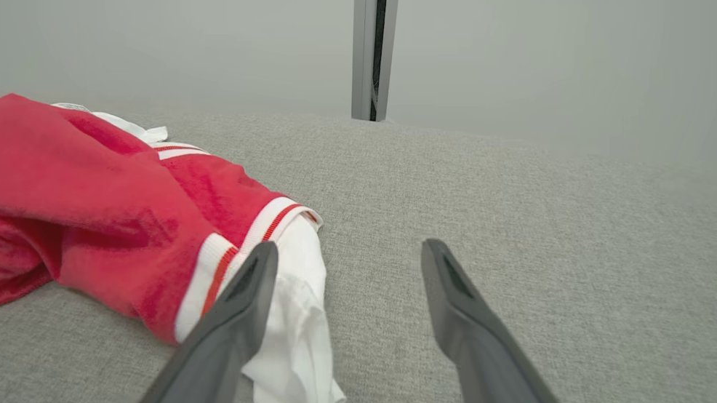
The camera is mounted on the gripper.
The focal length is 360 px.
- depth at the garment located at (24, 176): 0.156 m.
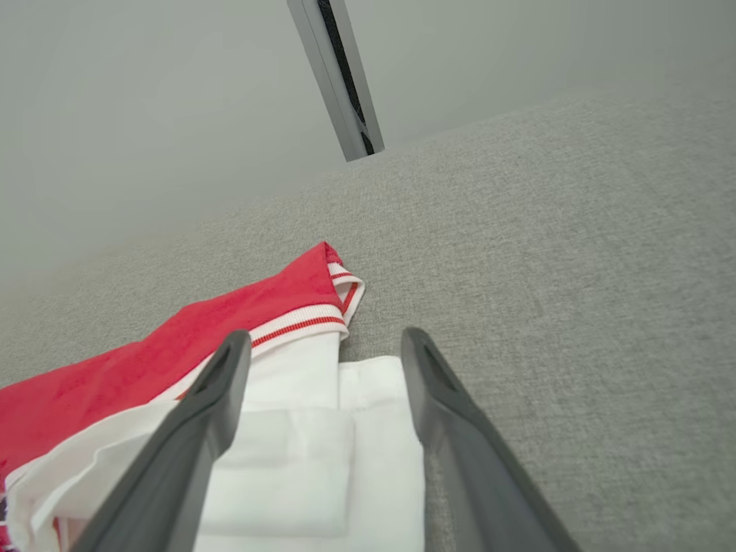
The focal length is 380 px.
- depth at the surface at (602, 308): 0.150 m.
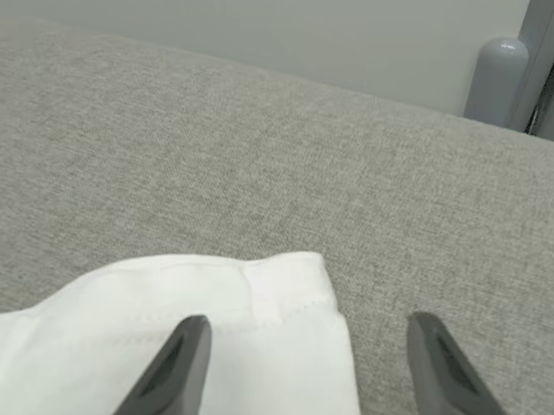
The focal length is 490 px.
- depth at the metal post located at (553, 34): 0.377 m.
